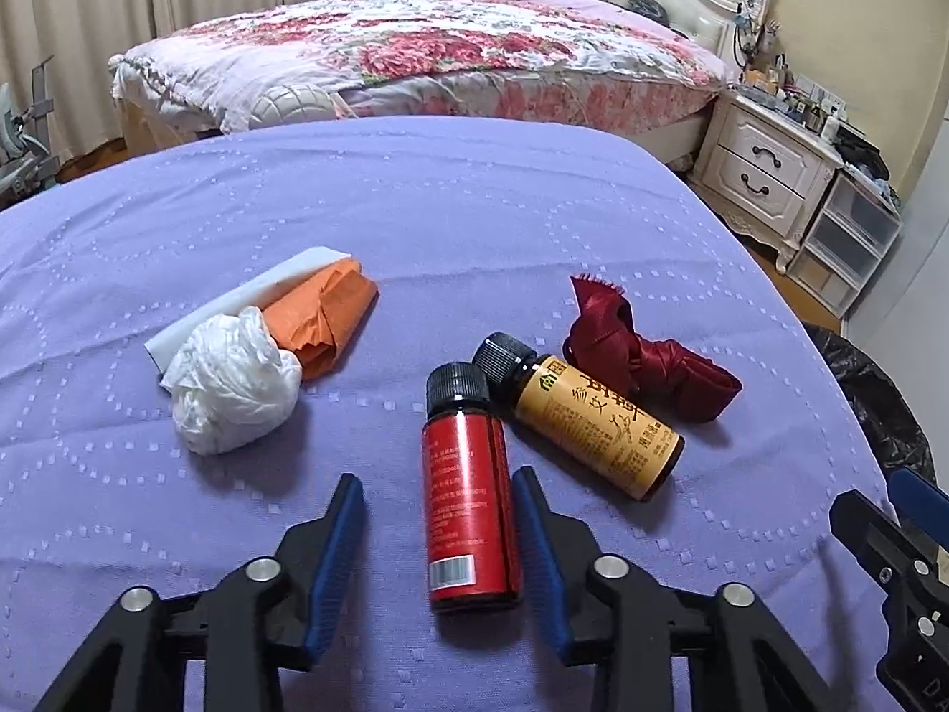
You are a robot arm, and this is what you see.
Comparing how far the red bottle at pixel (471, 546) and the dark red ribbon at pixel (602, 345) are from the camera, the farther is the dark red ribbon.
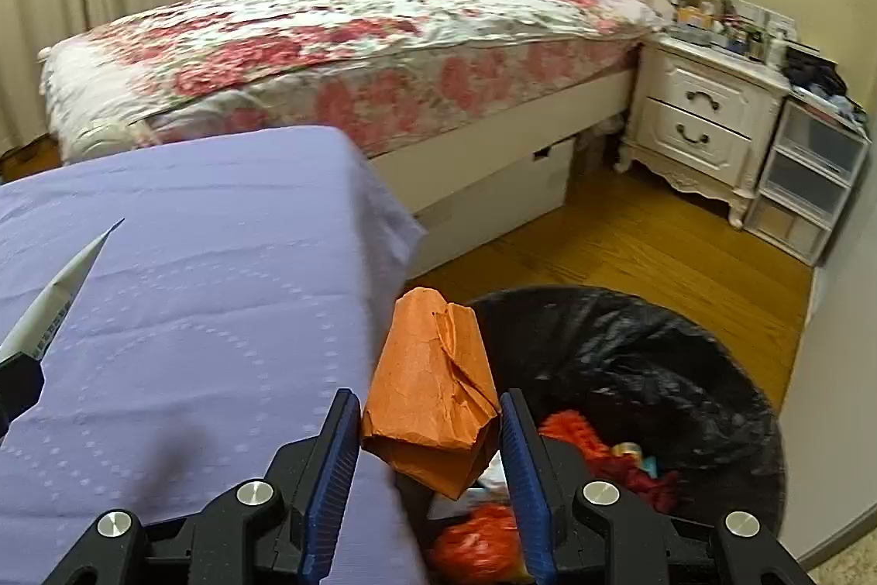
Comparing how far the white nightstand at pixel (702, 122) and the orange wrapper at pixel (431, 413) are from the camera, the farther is the white nightstand.
